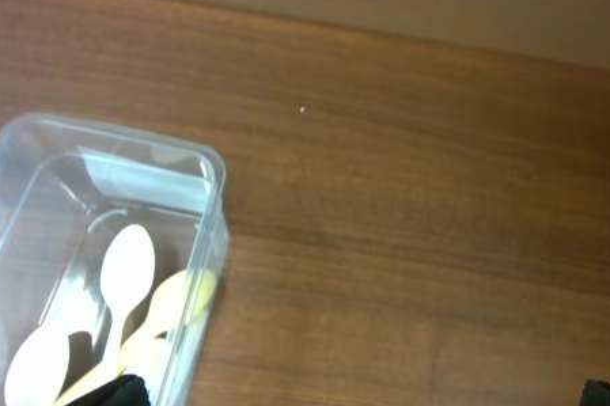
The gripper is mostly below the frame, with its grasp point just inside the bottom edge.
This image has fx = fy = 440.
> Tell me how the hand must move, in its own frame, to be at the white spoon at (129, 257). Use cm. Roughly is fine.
17 cm to the left, 7 cm down, 21 cm forward
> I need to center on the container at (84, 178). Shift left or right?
left
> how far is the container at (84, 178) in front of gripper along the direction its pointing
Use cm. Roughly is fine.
roughly 23 cm
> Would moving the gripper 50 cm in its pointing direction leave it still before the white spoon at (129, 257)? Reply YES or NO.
NO
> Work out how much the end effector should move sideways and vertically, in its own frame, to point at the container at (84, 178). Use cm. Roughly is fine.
20 cm to the left, 2 cm down
